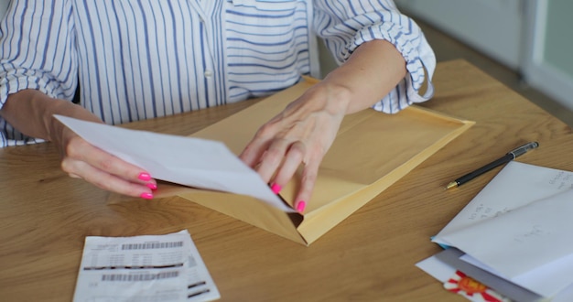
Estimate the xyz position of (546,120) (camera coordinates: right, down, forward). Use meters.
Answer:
(0.43, -0.05, 1.16)

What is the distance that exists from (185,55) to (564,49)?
207cm

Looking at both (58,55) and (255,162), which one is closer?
(255,162)

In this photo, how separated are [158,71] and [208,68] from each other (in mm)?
98

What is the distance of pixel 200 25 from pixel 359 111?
0.39 metres

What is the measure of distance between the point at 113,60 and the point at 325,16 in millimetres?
430

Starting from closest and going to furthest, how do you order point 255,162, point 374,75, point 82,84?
point 255,162 → point 374,75 → point 82,84

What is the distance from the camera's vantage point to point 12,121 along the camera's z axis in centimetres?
115

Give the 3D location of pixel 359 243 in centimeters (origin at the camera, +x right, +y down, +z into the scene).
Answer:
(9, 12, 87)

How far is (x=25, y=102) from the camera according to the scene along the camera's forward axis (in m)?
1.11

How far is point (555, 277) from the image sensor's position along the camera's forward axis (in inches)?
30.3

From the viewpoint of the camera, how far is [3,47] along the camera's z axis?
119cm

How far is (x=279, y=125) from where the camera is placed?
95 centimetres

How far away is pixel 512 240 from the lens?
2.72 feet

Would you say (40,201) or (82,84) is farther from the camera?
(82,84)

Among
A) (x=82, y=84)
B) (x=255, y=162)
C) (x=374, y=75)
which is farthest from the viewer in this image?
(x=82, y=84)

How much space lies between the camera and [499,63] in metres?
3.33

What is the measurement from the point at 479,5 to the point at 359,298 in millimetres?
2982

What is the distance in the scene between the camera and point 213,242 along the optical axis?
0.89m

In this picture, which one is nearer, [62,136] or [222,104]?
[62,136]

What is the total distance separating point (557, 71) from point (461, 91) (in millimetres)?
1865

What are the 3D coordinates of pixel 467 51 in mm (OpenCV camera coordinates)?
(919, -505, 3525)

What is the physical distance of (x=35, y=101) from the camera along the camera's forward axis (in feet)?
3.60
